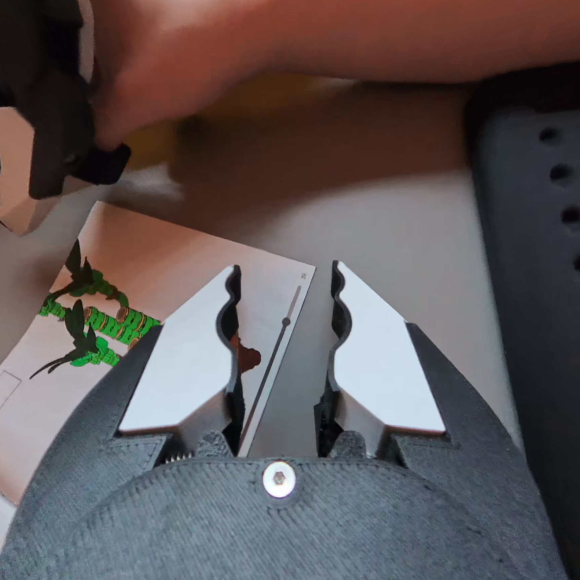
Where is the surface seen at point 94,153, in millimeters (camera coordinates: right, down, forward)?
(-106, -74, 147)

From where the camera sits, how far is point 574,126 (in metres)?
0.127

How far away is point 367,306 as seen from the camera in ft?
0.329

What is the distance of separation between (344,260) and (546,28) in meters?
0.136

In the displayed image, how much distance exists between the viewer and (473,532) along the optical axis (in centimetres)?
4.4

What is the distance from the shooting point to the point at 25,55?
0.324ft

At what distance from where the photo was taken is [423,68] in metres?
0.147

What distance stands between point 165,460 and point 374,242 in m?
0.137

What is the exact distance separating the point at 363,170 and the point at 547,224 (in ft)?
0.305

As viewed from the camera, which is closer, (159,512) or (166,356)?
(159,512)

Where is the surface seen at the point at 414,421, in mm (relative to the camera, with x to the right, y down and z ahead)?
(29, 30, 63)

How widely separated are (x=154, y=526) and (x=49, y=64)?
5.96 inches

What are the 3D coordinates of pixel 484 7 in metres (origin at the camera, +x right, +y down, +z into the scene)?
(0.086, -0.126, 0.121)

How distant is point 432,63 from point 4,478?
1.121 feet

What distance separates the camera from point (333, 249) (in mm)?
158

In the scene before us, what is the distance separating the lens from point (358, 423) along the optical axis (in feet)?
0.221

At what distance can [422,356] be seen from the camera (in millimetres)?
80

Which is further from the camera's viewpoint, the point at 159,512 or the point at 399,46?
the point at 399,46

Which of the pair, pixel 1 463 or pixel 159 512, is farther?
pixel 1 463

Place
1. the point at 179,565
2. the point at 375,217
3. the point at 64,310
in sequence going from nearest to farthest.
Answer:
1. the point at 179,565
2. the point at 375,217
3. the point at 64,310

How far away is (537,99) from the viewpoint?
0.440 feet

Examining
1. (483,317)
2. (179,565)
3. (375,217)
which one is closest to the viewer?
(179,565)

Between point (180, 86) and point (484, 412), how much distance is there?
18.3 cm
